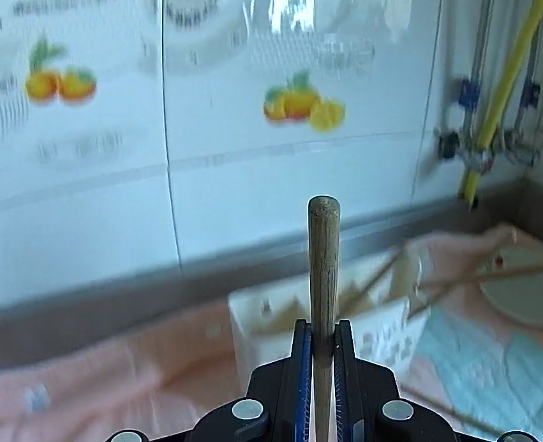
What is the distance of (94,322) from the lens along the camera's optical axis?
14.64 inches

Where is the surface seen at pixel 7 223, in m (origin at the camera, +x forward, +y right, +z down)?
(0.312, -0.253, 0.001)

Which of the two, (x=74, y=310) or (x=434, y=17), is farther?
(x=434, y=17)

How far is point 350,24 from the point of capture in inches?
14.62

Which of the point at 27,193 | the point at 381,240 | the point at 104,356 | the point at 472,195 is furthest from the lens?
the point at 472,195

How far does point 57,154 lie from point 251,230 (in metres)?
0.23

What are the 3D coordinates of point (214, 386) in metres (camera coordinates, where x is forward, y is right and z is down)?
(0.403, -0.067, 0.179)

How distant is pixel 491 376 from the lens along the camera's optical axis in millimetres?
396

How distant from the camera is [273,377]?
93 millimetres

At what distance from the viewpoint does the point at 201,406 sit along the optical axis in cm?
37.9

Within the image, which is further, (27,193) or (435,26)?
(435,26)

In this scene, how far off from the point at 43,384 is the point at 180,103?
0.33 meters

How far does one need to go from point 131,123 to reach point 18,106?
10.7 centimetres

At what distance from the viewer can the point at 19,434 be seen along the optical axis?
314 millimetres

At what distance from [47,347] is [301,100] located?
375 millimetres

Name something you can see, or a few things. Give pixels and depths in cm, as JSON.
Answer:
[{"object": "upright chopstick", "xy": [324, 267], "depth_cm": 10.5}]

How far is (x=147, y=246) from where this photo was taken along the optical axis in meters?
0.39

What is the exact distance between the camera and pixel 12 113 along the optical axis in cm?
27.5
